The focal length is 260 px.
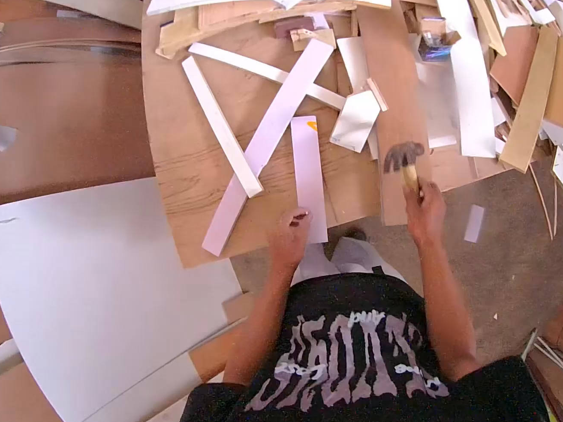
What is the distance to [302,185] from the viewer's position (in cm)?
61.8

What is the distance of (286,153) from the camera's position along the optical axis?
2.069 feet

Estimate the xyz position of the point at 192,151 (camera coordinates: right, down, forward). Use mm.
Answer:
(-242, -158, 667)

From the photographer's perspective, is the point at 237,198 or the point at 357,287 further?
the point at 237,198

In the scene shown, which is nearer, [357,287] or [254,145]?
[357,287]

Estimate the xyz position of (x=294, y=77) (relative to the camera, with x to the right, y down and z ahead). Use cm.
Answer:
(2.4, -32.2, 57.8)

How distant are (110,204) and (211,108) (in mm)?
801

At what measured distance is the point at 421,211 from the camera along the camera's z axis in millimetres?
442

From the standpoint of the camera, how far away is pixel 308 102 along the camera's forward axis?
60.0 centimetres

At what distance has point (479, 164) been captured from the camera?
0.577 metres

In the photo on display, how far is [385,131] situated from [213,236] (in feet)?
1.597

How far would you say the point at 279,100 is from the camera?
588 mm

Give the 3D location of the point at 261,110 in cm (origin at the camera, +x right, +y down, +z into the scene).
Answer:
(-5.4, -24.7, 61.6)

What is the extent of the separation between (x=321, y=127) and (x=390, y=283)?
0.396 metres

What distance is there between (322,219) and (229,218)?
0.731 ft

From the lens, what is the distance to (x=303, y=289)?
1.730 ft

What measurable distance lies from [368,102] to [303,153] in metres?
0.194

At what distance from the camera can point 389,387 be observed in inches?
8.65

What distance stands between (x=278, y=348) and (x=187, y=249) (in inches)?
15.66

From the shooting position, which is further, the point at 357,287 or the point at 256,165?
the point at 256,165

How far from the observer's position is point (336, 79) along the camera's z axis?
59.9 centimetres
